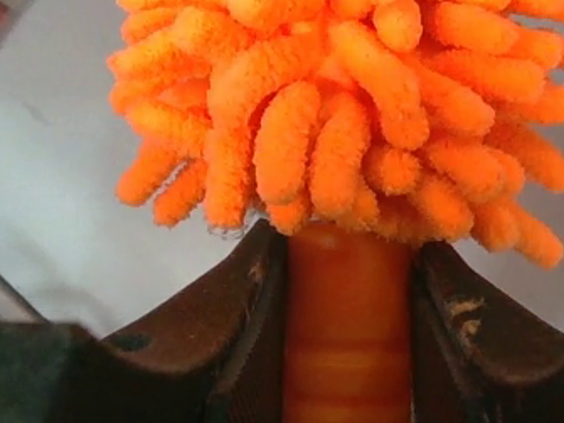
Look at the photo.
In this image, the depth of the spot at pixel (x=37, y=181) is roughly 14 inches.
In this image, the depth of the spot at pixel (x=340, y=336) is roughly 4 inches.
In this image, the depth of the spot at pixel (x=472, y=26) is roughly 4 inches.
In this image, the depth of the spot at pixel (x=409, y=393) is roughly 4 inches.
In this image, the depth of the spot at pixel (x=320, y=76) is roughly 4 inches.
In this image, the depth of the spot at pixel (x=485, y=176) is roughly 4 inches.
